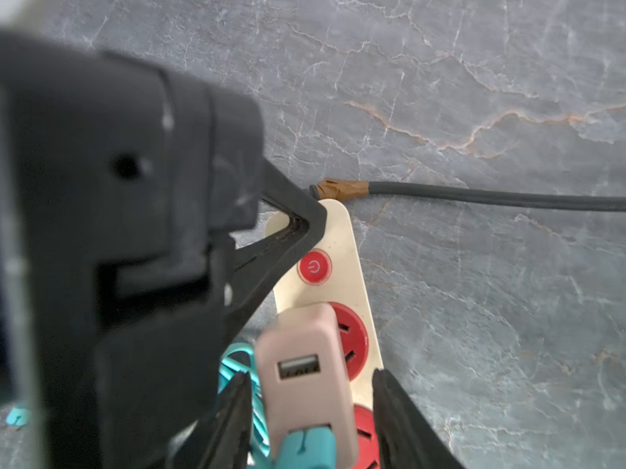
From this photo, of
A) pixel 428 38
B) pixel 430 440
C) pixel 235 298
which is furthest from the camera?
pixel 428 38

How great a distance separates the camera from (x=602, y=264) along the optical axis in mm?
149

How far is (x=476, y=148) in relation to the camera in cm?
16.2

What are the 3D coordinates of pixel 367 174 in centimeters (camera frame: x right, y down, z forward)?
(3.4, -3.6, 16.6)

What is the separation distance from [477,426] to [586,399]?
5.9cm

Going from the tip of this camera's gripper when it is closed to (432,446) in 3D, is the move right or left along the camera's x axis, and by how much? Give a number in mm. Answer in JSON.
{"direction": "right", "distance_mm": 27}

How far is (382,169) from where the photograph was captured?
0.543 ft

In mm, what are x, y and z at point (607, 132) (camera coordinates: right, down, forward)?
(176, -57, 157)

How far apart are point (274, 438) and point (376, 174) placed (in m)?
0.137

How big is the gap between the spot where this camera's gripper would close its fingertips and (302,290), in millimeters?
44

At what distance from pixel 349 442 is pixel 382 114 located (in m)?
0.163

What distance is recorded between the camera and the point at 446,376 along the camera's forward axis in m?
0.149

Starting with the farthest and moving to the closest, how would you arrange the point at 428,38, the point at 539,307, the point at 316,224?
the point at 428,38 → the point at 539,307 → the point at 316,224

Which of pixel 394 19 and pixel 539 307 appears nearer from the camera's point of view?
pixel 539 307

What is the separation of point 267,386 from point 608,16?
276 mm

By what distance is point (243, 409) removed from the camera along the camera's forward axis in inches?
3.08

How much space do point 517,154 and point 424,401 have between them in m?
0.147

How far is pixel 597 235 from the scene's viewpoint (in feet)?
0.496

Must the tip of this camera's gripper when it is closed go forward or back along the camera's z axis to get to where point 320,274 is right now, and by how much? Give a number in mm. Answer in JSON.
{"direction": "forward", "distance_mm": 36}

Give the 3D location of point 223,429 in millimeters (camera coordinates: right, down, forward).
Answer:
(-23, 46, 67)

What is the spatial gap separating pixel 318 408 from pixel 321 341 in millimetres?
18

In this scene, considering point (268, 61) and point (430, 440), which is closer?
point (430, 440)

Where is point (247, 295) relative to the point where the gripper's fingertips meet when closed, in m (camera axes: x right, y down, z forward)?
(-0.023, -0.031, -0.006)

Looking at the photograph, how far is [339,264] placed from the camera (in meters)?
0.132

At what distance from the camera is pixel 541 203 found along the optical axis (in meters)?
0.141

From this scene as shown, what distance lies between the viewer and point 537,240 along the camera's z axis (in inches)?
6.04
